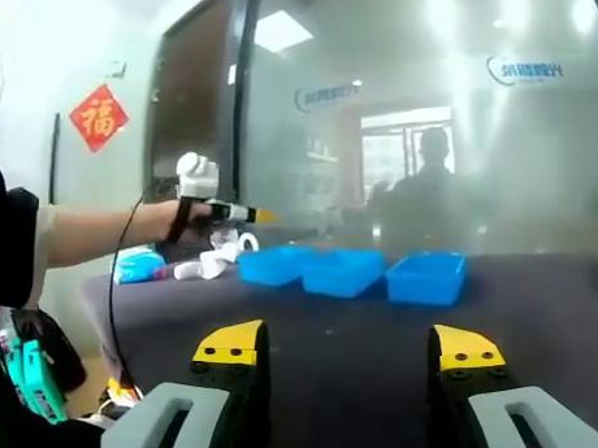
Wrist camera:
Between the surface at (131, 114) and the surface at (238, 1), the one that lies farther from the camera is the surface at (131, 114).
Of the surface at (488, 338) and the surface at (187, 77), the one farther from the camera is the surface at (187, 77).
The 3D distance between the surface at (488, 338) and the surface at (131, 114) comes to 200.1 centimetres.
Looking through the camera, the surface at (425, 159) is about 68.3 centimetres away.
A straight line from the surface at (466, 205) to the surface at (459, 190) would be 4.7 centimetres long.
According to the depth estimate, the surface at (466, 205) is 63.6 centimetres from the camera.
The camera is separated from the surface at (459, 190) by 64.0 centimetres.
